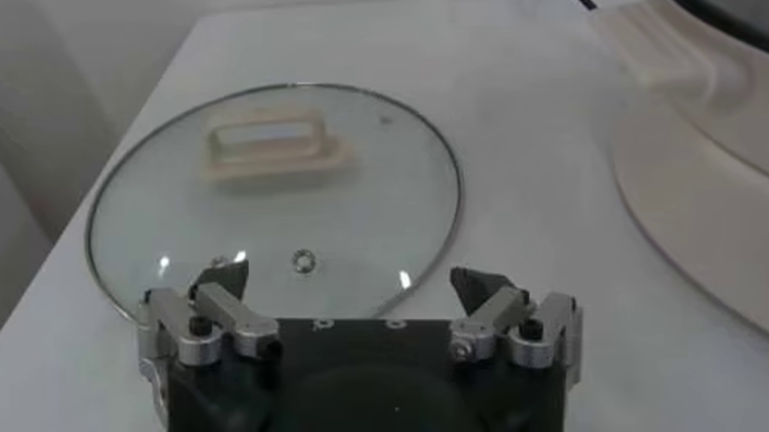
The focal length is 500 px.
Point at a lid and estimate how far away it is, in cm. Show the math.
Pixel: (296, 177)
Opposite edges: (93, 202), (461, 199)
Span in pixels = √((461 − 93)² + (202 − 199)²) = 368 px
Physical span ≈ 27.6 cm
Distance from the camera = focal length × physical span ÷ span in pixels = 500 × 27.6 ÷ 368 = 37.5 cm
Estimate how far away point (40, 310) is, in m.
0.32
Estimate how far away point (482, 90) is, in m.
0.47
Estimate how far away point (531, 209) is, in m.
0.35
